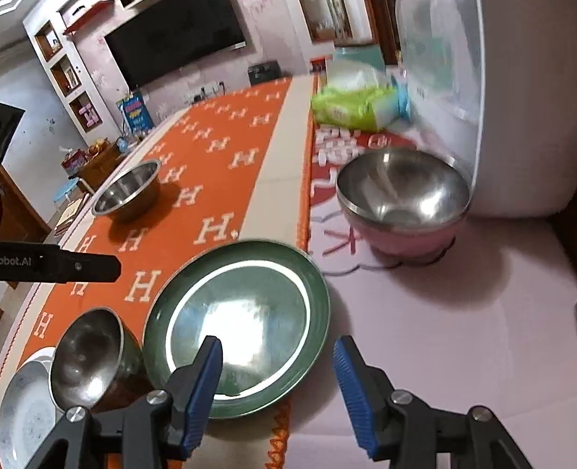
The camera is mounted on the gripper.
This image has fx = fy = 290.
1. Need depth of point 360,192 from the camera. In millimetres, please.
255
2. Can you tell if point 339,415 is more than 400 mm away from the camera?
no
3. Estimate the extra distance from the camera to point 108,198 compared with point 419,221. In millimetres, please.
218
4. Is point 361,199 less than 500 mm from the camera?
yes
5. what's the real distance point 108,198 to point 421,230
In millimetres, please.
513
